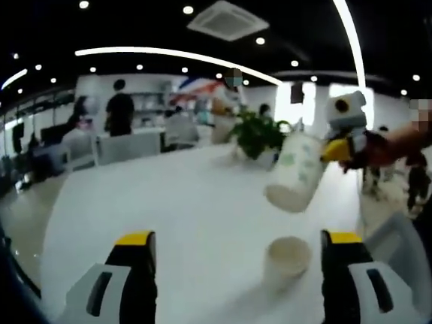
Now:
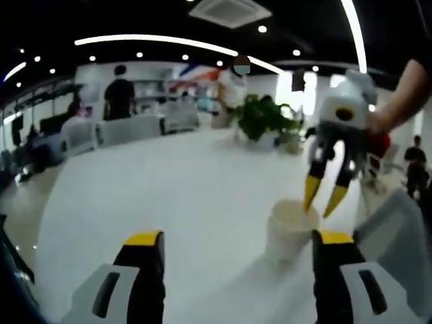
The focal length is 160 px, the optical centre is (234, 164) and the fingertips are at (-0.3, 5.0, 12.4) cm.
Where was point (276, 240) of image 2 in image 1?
[271, 275]
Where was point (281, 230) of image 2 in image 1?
[275, 268]
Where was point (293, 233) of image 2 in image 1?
[285, 273]
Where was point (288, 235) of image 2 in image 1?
[281, 273]
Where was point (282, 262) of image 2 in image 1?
[278, 291]
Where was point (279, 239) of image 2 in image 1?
[274, 275]
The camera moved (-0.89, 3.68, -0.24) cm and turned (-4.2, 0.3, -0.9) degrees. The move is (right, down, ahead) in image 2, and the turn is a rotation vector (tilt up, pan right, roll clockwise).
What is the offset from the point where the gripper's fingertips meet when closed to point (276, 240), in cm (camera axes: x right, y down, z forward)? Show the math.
In image 1: (271, 275)
Lens distortion: too large to triangulate
Estimated depth ~ 19.9 cm
Right of the camera ~ 5.8 cm
Down from the camera ~ 10.5 cm
From the fingertips = (right, down, depth) - fingertips = (5.8, 10.5, 19.9) - (-0.3, 5.0, 12.4) = (6.1, 5.5, 7.5) cm
Between the fingers? no
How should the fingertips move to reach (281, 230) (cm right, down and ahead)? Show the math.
In image 1: (275, 268)
Lens distortion: too large to triangulate
Estimated depth ~ 18.8 cm
Right of the camera ~ 6.0 cm
Down from the camera ~ 8.5 cm
From the fingertips = (right, down, depth) - fingertips = (6.0, 8.5, 18.8) - (-0.3, 5.0, 12.4) = (6.3, 3.5, 6.4) cm
Between the fingers? no
